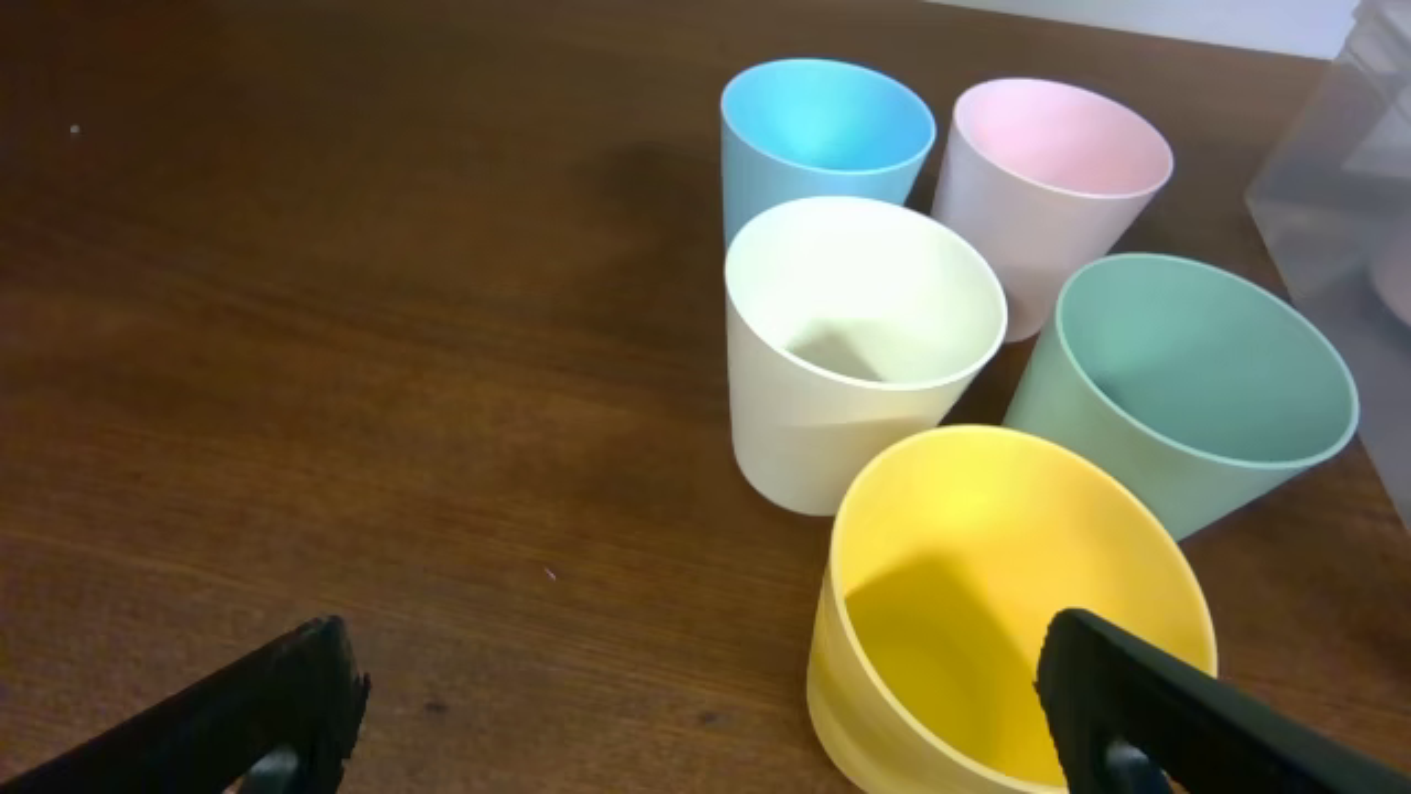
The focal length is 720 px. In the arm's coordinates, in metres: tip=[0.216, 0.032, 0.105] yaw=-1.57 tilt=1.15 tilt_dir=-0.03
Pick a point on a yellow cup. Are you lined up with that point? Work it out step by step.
Yellow cup: at (993, 532)
Going straight down, the gripper lands: below the image
Offset right in the image ~ 0.078 m
Offset up in the image ~ 0.056 m
Image right, in the arm's axes = (cos(yaw), sin(yaw)) = (cos(-1.57), sin(-1.57)) = (0.001, -1.000)
Image up, in the arm's axes = (-sin(yaw), cos(yaw)) = (1.000, 0.001)
Move = offset right * image right + offset up * image up = 0.078 * (0.001, -1.000) + 0.056 * (1.000, 0.001) = (0.056, -0.078) m
Goal = tip + move = (0.216, 0.032) + (0.056, -0.078) = (0.272, -0.046) m
Distance to move = sqrt(0.056**2 + (-0.078)**2) = 0.096 m
Lined up (within 0.02 m)? 0.096 >= 0.02, so no
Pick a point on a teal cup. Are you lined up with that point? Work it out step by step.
Teal cup: at (1187, 384)
Going straight down, the gripper lands: below the image
Offset right in the image ~ 0.161 m
Offset up in the image ~ 0.117 m
Image right, in the arm's axes = (cos(yaw), sin(yaw)) = (cos(-1.57), sin(-1.57)) = (0.001, -1.000)
Image up, in the arm's axes = (-sin(yaw), cos(yaw)) = (1.000, 0.001)
Move = offset right * image right + offset up * image up = 0.161 * (0.001, -1.000) + 0.117 * (1.000, 0.001) = (0.117, -0.161) m
Goal = tip + move = (0.216, 0.032) + (0.117, -0.161) = (0.333, -0.129) m
Distance to move = sqrt(0.117**2 + (-0.161)**2) = 0.199 m
Lined up (within 0.02 m)? 0.199 >= 0.02, so no
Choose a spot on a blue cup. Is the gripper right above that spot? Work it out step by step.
Blue cup: at (825, 124)
Going straight down, the gripper lands: below the image
Offset right in the image ~ 0.049 m
Offset up in the image ~ 0.231 m
Image right, in the arm's axes = (cos(yaw), sin(yaw)) = (cos(-1.57), sin(-1.57)) = (0.001, -1.000)
Image up, in the arm's axes = (-sin(yaw), cos(yaw)) = (1.000, 0.001)
Move = offset right * image right + offset up * image up = 0.049 * (0.001, -1.000) + 0.231 * (1.000, 0.001) = (0.231, -0.049) m
Goal = tip + move = (0.216, 0.032) + (0.231, -0.049) = (0.447, -0.017) m
Distance to move = sqrt(0.231**2 + (-0.049)**2) = 0.236 m
Lined up (within 0.02 m)? 0.236 >= 0.02, so no
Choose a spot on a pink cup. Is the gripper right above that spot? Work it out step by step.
Pink cup: at (1090, 151)
Going straight down, the gripper lands: below the image
Offset right in the image ~ 0.151 m
Offset up in the image ~ 0.218 m
Image right, in the arm's axes = (cos(yaw), sin(yaw)) = (cos(-1.57), sin(-1.57)) = (0.001, -1.000)
Image up, in the arm's axes = (-sin(yaw), cos(yaw)) = (1.000, 0.001)
Move = offset right * image right + offset up * image up = 0.151 * (0.001, -1.000) + 0.218 * (1.000, 0.001) = (0.218, -0.151) m
Goal = tip + move = (0.216, 0.032) + (0.218, -0.151) = (0.434, -0.119) m
Distance to move = sqrt(0.218**2 + (-0.151)**2) = 0.265 m
Lined up (within 0.02 m)? 0.265 >= 0.02, so no
